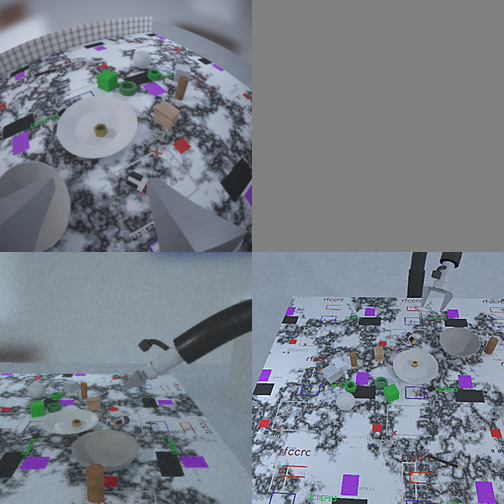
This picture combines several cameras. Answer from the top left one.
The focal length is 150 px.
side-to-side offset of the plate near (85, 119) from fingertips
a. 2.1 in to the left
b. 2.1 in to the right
a
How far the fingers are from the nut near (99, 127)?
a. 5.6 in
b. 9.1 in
b
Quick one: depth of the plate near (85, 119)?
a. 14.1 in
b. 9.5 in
a
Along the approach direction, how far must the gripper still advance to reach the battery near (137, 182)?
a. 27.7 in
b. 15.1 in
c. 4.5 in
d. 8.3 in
c
